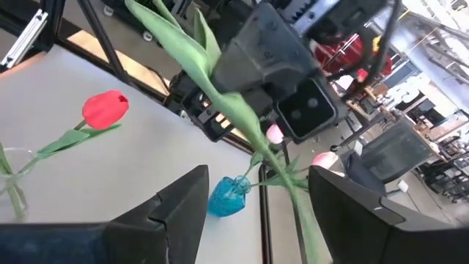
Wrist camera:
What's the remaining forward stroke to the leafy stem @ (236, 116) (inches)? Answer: 1.3
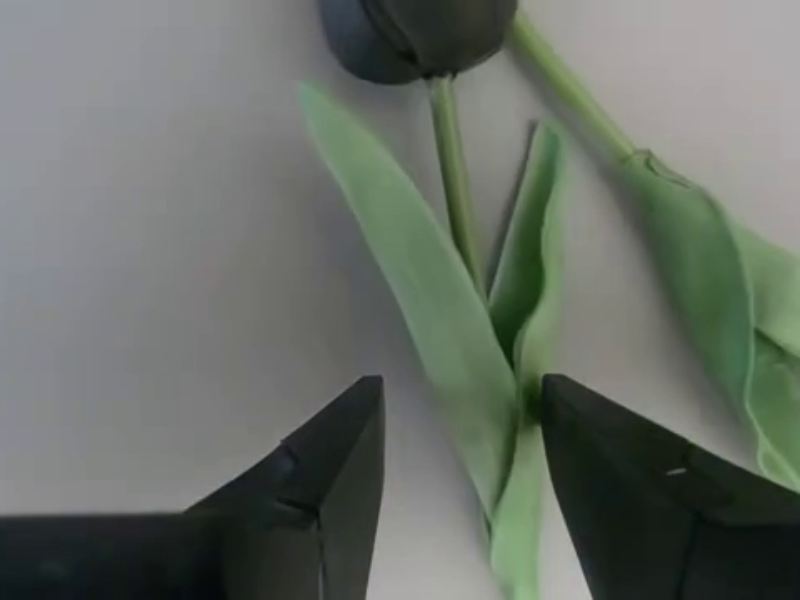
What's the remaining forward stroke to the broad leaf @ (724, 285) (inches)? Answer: 0.3
